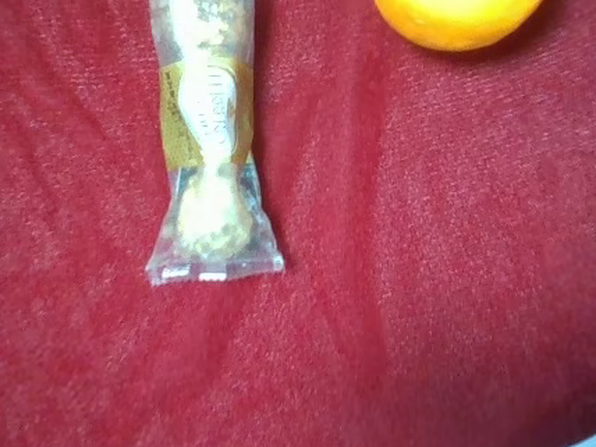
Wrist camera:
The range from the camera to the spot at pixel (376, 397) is 38.0 cm.
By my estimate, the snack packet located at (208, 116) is 32.8 cm from the camera.
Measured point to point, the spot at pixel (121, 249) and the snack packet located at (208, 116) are 7.6 cm apart.
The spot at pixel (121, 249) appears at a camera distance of 36.4 cm.
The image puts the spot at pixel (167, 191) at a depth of 36.6 cm.
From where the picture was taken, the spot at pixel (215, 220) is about 33.6 cm away.
